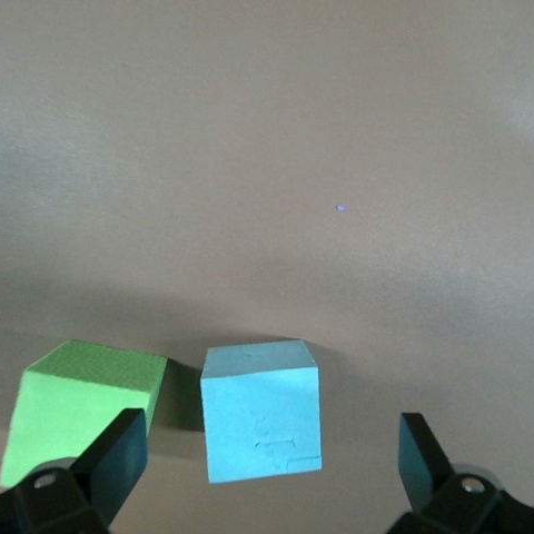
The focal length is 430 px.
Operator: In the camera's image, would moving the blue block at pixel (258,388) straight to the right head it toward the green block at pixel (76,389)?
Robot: no
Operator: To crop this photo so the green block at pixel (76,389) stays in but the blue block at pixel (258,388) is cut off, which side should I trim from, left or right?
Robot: right
